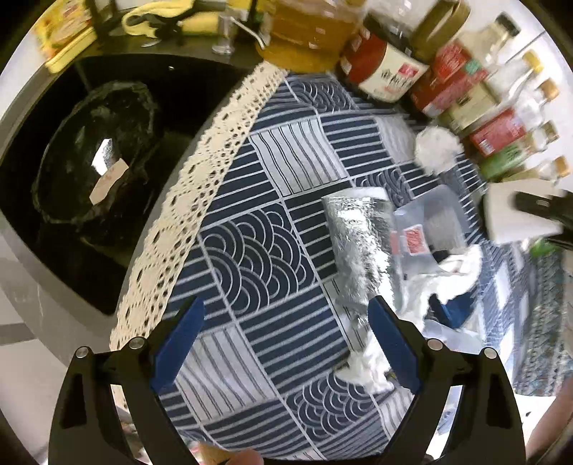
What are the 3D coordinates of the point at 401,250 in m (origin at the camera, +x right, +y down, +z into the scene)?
(0.087, 0.008, 0.155)

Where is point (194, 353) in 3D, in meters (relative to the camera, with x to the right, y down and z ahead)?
(-0.071, 0.088, 0.142)

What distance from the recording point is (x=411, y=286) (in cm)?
18.1

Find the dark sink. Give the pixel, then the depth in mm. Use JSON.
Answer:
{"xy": [201, 85], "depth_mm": 240}

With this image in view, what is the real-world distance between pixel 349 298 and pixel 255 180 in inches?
4.76

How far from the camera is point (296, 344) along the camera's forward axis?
6.40 inches

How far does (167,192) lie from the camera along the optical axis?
0.523ft

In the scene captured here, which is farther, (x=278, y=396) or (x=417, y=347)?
(x=278, y=396)

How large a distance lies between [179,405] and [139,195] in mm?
229

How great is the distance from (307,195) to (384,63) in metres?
0.184

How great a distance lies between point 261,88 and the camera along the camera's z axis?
20.1 centimetres

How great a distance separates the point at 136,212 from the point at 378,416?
1.200 feet

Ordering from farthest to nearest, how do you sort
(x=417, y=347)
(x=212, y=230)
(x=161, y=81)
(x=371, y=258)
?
(x=161, y=81) → (x=212, y=230) → (x=371, y=258) → (x=417, y=347)

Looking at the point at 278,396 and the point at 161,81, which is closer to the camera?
the point at 278,396

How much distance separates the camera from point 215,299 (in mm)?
155

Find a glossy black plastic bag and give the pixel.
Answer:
(96, 161)

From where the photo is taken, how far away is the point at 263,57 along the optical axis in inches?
8.33

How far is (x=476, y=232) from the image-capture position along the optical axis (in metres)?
0.249

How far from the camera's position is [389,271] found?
0.142m
